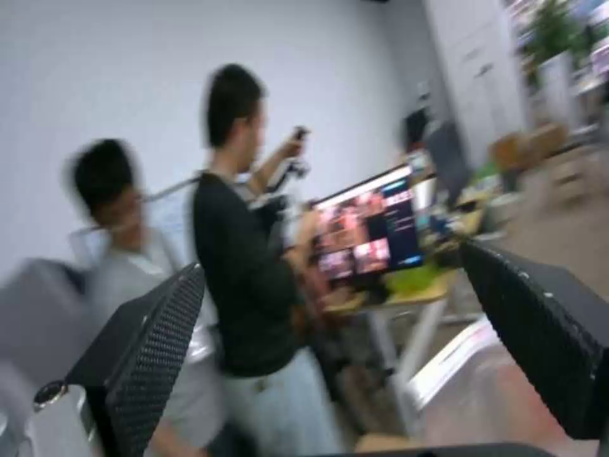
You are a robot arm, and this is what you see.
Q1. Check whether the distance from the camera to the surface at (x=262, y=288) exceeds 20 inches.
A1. Yes.

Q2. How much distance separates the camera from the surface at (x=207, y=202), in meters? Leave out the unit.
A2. 0.871

